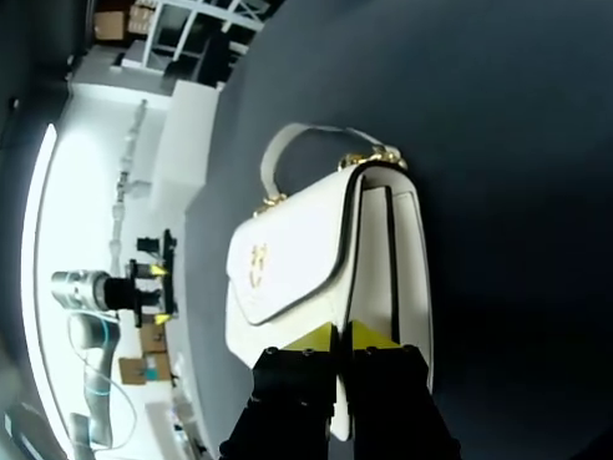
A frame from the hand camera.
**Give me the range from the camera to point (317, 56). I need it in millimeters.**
Somewhere near 266 millimeters.

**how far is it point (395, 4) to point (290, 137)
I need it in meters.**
About 0.186 meters apart.

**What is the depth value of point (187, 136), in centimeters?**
The camera is 62.9 centimeters from point (187, 136).

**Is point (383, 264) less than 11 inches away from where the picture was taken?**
Yes

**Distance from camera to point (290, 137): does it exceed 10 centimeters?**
Yes

